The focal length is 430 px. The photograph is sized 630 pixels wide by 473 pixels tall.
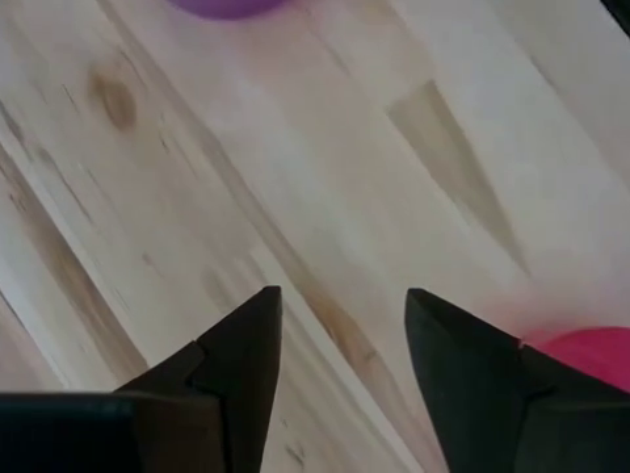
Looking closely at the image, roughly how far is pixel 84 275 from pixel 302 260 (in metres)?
0.118

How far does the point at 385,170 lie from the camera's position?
0.230 m

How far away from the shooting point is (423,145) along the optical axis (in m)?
0.231

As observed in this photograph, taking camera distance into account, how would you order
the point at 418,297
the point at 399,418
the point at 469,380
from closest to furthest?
1. the point at 469,380
2. the point at 418,297
3. the point at 399,418

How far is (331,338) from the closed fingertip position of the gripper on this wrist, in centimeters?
11.9

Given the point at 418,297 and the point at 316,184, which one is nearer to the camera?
the point at 418,297

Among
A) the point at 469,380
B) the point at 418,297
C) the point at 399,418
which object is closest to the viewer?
the point at 469,380

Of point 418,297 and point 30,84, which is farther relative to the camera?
point 30,84

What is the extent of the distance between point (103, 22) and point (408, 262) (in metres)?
0.215

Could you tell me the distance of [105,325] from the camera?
0.224 meters

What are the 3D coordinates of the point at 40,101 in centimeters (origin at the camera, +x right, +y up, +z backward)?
(-15.3, 7.5, -23.2)

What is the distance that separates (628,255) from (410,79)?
0.150 metres

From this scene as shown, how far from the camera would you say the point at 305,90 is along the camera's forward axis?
23.3cm

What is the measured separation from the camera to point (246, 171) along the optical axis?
0.754 feet

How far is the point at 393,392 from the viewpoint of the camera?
0.221 meters

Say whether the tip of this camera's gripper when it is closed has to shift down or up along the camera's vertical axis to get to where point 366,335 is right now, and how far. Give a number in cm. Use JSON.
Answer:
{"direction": "down", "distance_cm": 3.2}

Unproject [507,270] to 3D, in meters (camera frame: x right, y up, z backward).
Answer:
(0.102, -0.018, -0.226)

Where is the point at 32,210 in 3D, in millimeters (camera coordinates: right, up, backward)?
(-155, 14, -228)

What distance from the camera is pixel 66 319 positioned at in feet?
0.734

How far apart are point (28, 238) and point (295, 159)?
15.2cm

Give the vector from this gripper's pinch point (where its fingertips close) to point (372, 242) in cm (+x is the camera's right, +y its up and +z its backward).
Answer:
(2.2, 1.7, -11.8)

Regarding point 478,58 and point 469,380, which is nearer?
point 469,380

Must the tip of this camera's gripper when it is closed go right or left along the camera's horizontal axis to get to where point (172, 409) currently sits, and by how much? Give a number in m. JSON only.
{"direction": "left", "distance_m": 0.022}

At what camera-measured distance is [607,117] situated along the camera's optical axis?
0.232 meters

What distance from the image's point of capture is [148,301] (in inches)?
8.84

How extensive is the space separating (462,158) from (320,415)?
0.512 feet

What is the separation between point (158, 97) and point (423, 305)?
0.655ft
